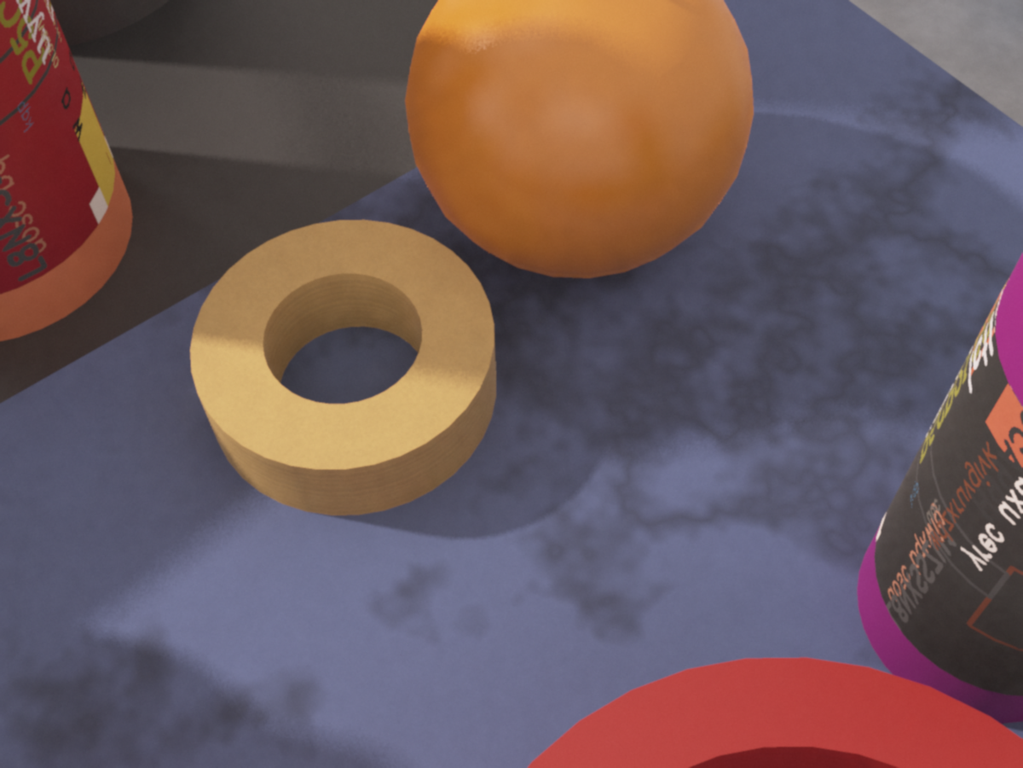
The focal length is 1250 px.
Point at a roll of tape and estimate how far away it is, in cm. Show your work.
Position in the image: (320, 299)
Edges: (206, 414), (492, 319)
Span in the image = sqrt((492 - 206)^2 + (414 - 319)^2) = 301 px
True span: about 5.9 cm
Depth = focal length * true span / span in the image = 1250 * 5.9 / 301 = 24.5 cm
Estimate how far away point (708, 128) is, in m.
0.239
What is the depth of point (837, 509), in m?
0.250
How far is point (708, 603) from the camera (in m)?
0.240
